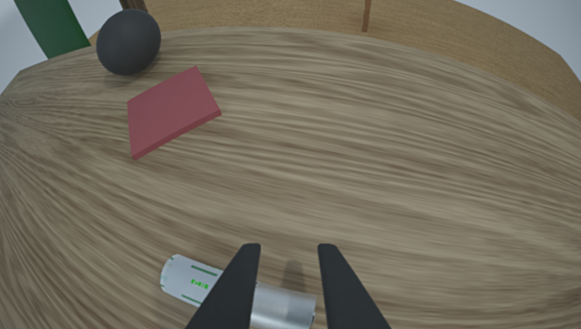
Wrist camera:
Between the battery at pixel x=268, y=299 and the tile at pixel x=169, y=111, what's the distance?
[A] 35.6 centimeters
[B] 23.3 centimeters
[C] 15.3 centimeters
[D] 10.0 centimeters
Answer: [C]
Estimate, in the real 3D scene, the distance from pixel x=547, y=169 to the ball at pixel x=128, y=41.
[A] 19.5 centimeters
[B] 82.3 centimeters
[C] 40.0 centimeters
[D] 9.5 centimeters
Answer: [C]
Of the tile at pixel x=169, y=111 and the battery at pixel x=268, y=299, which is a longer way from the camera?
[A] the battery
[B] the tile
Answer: [B]
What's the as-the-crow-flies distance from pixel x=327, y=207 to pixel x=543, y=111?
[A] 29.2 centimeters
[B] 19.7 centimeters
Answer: [A]
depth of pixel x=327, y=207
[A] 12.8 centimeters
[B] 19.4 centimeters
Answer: [A]
